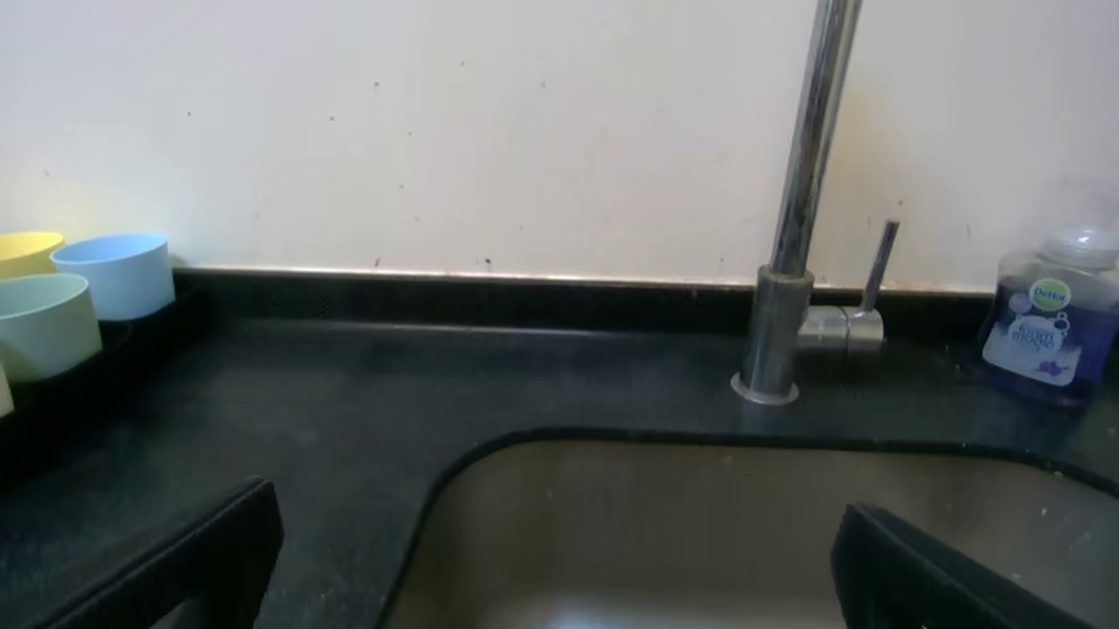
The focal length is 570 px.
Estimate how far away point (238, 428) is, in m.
0.390
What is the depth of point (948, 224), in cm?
47.1
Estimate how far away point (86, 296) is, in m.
0.391
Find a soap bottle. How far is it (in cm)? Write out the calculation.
Pixel: (1046, 338)
Edges: (1031, 396), (1078, 228)
Size in the image = √((1078 − 1031)² + (396 − 228)²) = 174 px
Real size ≈ 12.5 cm
Depth = focal length × real size / size in the image = 570 × 12.5 / 174 = 40.9 cm
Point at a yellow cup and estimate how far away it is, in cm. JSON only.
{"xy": [28, 247], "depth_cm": 49.2}
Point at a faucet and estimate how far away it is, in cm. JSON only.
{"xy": [791, 325], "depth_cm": 39.2}
